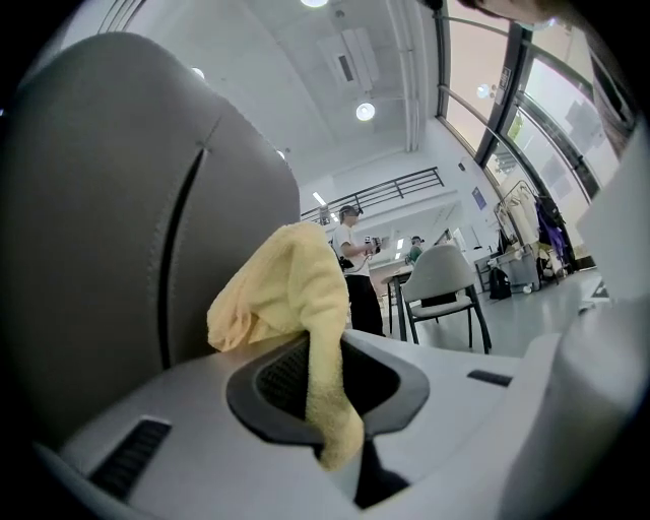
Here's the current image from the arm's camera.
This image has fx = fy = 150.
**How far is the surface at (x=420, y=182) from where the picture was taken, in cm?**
424 cm.

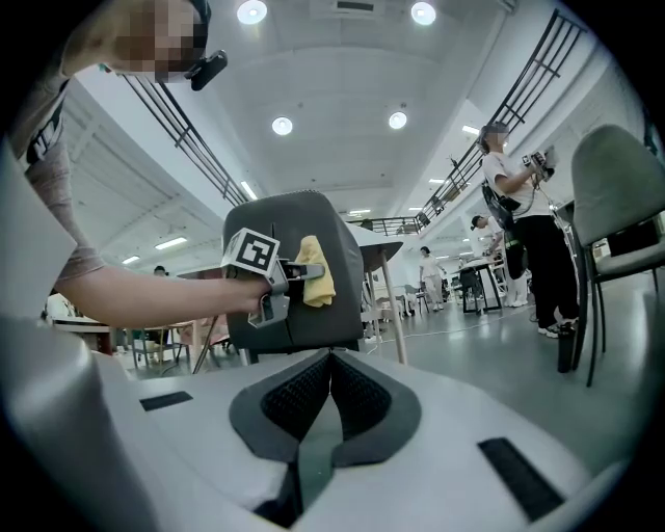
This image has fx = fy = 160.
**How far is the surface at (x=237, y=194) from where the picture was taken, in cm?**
387 cm.

